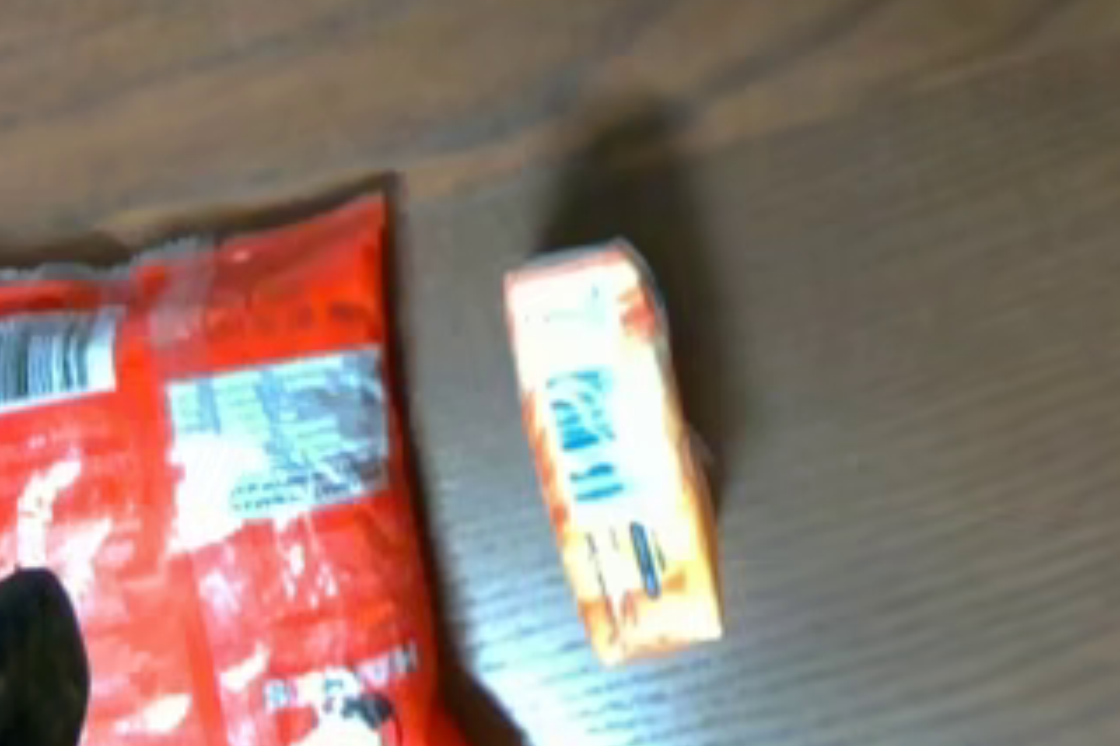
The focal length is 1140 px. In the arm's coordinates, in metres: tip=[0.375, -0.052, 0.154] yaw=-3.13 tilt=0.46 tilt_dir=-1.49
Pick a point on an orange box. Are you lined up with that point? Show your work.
Orange box: at (614, 446)
Spot straight below the gripper: (647, 443)
Error right in the image ≈ -0.006 m
Error up in the image ≈ 0.000 m
Image right, in the arm's axes = (cos(yaw), sin(yaw)) = (cos(-3.13), sin(-3.13)) = (-1.000, -0.012)
Image up, in the arm's axes = (-sin(yaw), cos(yaw)) = (0.012, -1.000)
Move = error right × image right + error up × image up = -0.006 × (-1.000, -0.012) + 0.000 × (0.012, -1.000) = (0.006, 0.000) m
New position = tip + move = (0.375, -0.052) + (0.006, 0.000) = (0.381, -0.052) m
Length of the move = √(0.006² + 0.000²) = 0.006 m
Lined up (within 0.02 m)? 0.006 < 0.02, so yes
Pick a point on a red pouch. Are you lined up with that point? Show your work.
Red pouch: at (155, 397)
Spot straight below the gripper: (647, 443)
Error right in the image ≈ -0.101 m
Error up in the image ≈ 0.005 m
Image right, in the arm's axes = (cos(yaw), sin(yaw)) = (cos(-3.13), sin(-3.13)) = (-1.000, -0.012)
Image up, in the arm's axes = (-sin(yaw), cos(yaw)) = (0.012, -1.000)
Move = error right × image right + error up × image up = -0.101 × (-1.000, -0.012) + 0.005 × (0.012, -1.000) = (0.101, -0.004) m
New position = tip + move = (0.375, -0.052) + (0.101, -0.004) = (0.476, -0.056) m
Length of the move = √(0.101² + (-0.004)²) = 0.101 m
Lined up (within 0.02 m)? 0.101 ≥ 0.02, so no
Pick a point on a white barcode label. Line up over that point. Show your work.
White barcode label: at (15, 362)
Spot straight below the gripper: (647, 443)
Error right in the image ≈ -0.132 m
Error up in the image ≈ 0.012 m
Image right, in the arm's axes = (cos(yaw), sin(yaw)) = (cos(-3.13), sin(-3.13)) = (-1.000, -0.012)
Image up, in the arm's axes = (-sin(yaw), cos(yaw)) = (0.012, -1.000)
Move = error right × image right + error up × image up = -0.132 × (-1.000, -0.012) + 0.012 × (0.012, -1.000) = (0.132, -0.010) m
New position = tip + move = (0.375, -0.052) + (0.132, -0.010) = (0.507, -0.062) m
Length of the move = √(0.132² + (-0.010)²) = 0.132 m
Lined up before the move (within 0.02 m)? 0.132 ≥ 0.02, so no
